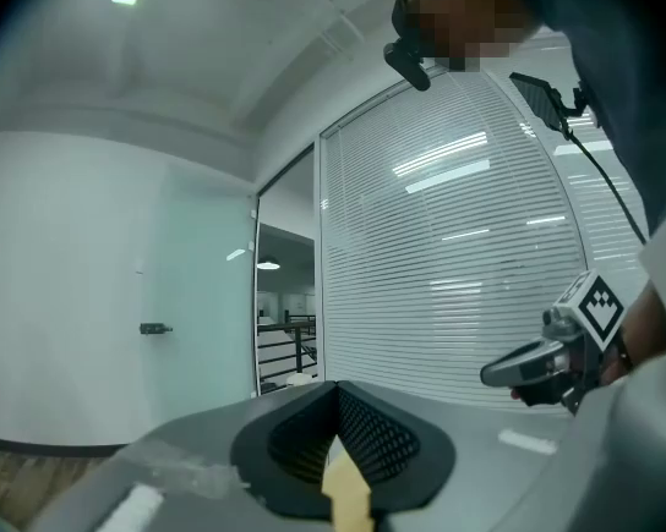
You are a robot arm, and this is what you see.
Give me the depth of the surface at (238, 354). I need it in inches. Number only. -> 53.2
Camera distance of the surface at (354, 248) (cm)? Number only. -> 89.8
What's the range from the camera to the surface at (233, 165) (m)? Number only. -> 1.678
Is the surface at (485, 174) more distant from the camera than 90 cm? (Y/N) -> N
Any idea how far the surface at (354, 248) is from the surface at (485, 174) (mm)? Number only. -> 638
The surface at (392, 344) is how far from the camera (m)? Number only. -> 0.699
